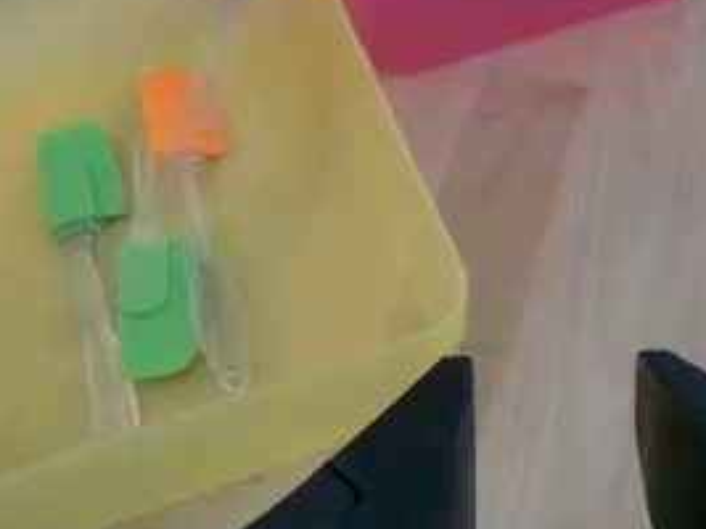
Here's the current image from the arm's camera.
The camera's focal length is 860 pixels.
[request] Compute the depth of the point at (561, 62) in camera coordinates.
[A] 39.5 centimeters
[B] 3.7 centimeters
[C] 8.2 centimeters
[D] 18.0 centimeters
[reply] A
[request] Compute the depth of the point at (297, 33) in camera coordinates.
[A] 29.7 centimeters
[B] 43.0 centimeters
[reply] B
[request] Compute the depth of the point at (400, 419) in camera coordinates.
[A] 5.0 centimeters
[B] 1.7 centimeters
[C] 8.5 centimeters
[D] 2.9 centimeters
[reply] C
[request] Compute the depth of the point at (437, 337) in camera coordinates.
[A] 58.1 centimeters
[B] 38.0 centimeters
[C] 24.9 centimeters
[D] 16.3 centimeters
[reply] C
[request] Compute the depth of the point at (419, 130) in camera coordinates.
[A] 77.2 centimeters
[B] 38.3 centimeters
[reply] B
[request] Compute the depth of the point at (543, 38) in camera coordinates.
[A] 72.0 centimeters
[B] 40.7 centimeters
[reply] B
